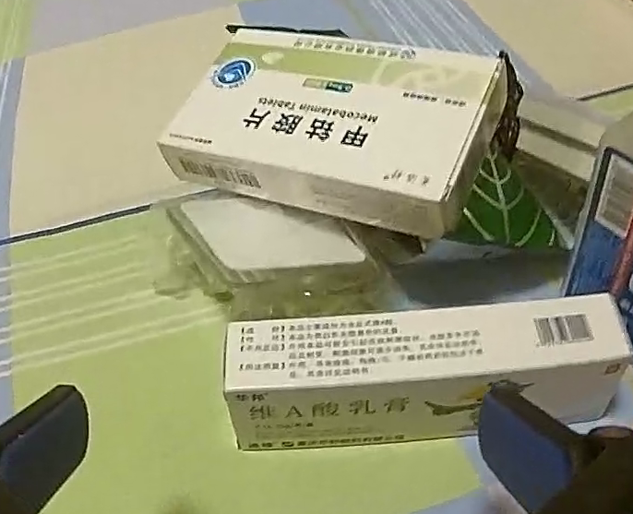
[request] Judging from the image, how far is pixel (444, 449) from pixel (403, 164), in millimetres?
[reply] 96 mm.
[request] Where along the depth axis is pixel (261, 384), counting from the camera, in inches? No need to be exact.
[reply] 8 in.
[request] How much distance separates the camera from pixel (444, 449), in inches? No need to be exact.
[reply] 9 in.
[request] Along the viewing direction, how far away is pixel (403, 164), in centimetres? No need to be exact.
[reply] 23 cm.
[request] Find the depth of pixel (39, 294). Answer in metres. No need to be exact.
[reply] 0.28 m.
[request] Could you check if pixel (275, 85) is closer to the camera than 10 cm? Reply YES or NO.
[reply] NO.
